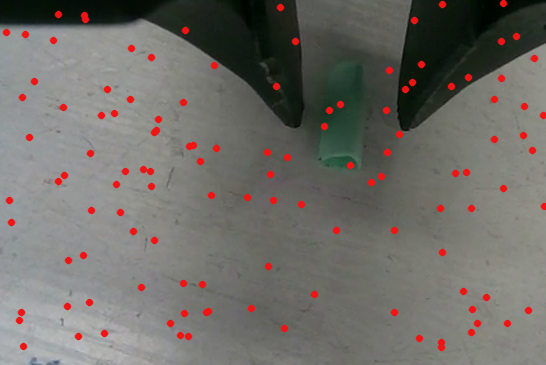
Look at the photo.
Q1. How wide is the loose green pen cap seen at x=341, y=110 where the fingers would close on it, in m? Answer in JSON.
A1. {"result_m": 0.012}

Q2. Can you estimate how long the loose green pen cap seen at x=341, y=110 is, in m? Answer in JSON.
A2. {"result_m": 0.033}

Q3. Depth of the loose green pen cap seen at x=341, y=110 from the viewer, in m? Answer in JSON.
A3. {"result_m": 0.146}

